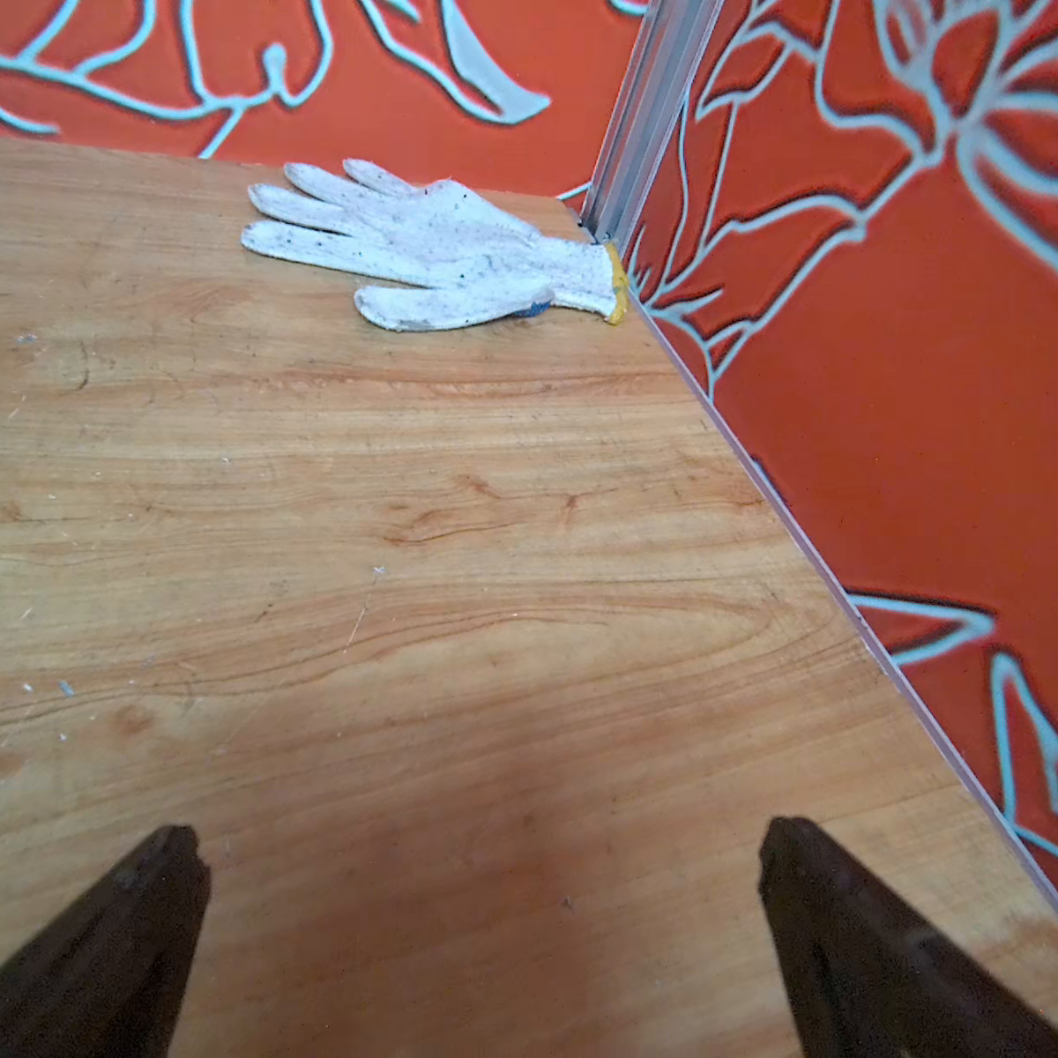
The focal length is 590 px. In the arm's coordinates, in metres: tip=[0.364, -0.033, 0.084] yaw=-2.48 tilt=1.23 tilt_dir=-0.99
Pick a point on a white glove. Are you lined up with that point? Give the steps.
White glove: at (374, 226)
Spot straight below the gripper: (424, 943)
Error right in the image ~ -0.057 m
Error up in the image ~ 0.328 m
Image right, in the arm's axes = (cos(yaw), sin(yaw)) = (cos(-2.48), sin(-2.48)) = (-0.789, -0.614)
Image up, in the arm's axes = (-sin(yaw), cos(yaw)) = (0.614, -0.789)
Move = error right * image right + error up * image up = -0.057 * (-0.789, -0.614) + 0.328 * (0.614, -0.789) = (0.246, -0.224) m
Goal = tip + move = (0.364, -0.033) + (0.246, -0.224) = (0.610, -0.257) m
Distance to move = sqrt(0.246**2 + (-0.224)**2) = 0.333 m
Lined up (within 0.02 m)? 0.333 >= 0.02, so no
